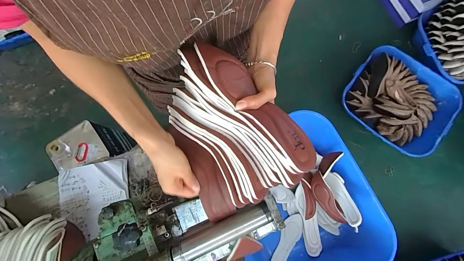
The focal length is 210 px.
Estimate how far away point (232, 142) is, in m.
0.261
